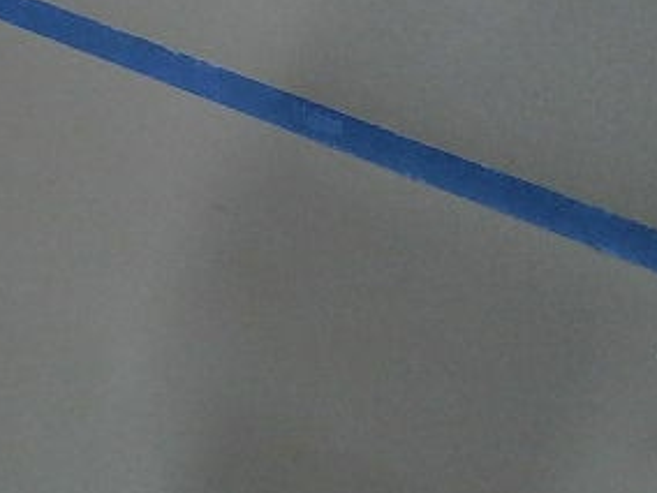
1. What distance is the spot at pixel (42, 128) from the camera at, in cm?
31.2
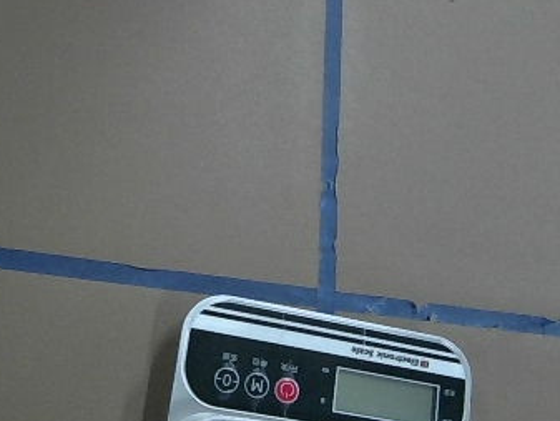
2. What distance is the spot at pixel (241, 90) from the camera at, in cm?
40.8
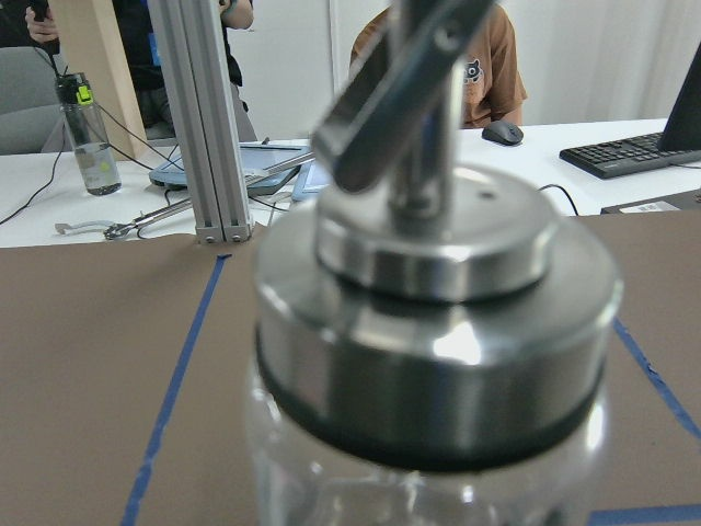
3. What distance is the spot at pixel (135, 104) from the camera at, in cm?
123.3
